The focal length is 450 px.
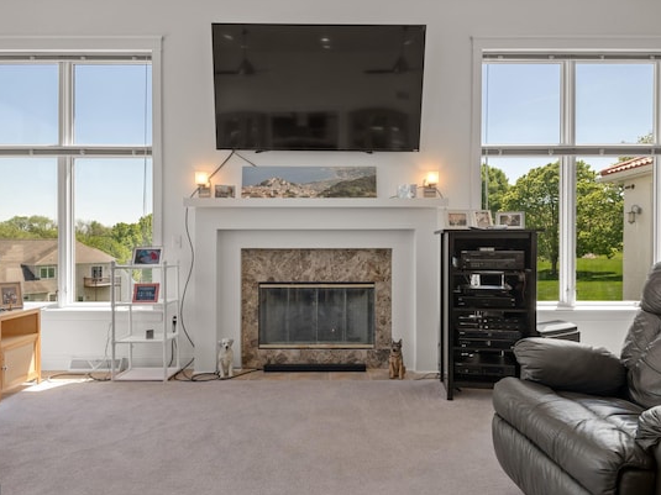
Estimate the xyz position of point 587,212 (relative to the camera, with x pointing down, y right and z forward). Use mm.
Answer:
(-326, 2413, 4378)

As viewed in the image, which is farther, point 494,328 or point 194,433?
point 494,328

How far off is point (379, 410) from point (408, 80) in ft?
9.07

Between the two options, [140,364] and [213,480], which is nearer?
[213,480]

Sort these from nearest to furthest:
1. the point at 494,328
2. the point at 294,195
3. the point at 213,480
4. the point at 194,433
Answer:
1. the point at 213,480
2. the point at 194,433
3. the point at 494,328
4. the point at 294,195

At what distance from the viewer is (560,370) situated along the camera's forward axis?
198 cm

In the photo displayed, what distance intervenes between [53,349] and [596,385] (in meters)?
4.20

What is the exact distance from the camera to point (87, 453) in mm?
2345

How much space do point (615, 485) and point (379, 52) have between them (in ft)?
11.7

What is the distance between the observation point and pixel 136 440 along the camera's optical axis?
2.54 meters

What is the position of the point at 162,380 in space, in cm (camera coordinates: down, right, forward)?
(110, -139, 366)

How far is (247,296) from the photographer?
415cm

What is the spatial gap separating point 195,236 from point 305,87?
5.38ft

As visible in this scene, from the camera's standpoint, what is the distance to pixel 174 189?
4.08 meters

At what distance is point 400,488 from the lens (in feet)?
6.74

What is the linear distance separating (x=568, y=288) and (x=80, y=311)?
4.53m

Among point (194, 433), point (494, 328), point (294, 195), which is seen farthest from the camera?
point (294, 195)

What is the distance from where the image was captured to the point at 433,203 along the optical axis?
13.0ft

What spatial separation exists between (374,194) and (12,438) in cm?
316

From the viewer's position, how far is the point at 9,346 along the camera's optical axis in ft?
10.7

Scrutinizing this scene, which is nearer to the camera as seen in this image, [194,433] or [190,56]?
[194,433]

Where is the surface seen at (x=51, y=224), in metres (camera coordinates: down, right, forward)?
(-0.22, -2.62, 4.13)

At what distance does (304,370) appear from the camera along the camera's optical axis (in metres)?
3.98
